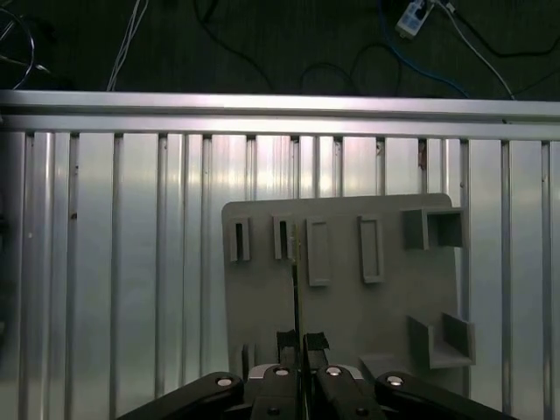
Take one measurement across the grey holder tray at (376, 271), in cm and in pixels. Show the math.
Actual size ≈ 20.4 cm
Opposite edges: (226, 301), (455, 292)
Size in pixels = √((455 − 226)² + (301 − 292)²) = 229 px
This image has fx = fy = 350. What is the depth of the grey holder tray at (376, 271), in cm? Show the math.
Distance from the camera = focal length × actual size ÷ size in pixels = 350 × 20.4 ÷ 229 = 31.2 cm
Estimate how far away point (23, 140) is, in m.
0.307
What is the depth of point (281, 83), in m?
1.156
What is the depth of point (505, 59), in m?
1.189
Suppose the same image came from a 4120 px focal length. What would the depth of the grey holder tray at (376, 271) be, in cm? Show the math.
Distance from the camera = focal length × actual size ÷ size in pixels = 4120 × 20.4 ÷ 229 = 367.0 cm
